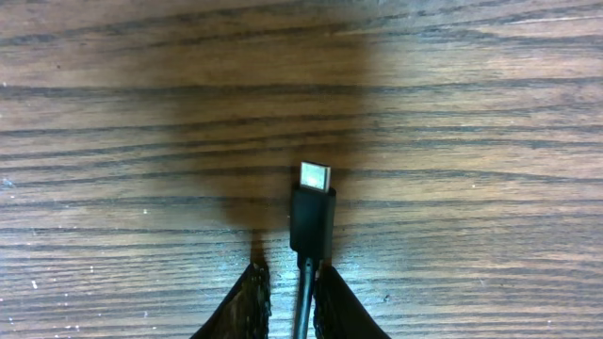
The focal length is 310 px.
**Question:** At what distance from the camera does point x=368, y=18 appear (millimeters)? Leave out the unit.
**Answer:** 69

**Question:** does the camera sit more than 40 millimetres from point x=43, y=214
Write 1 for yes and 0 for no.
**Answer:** 1

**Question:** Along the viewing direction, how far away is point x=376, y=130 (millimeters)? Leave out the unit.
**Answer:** 80

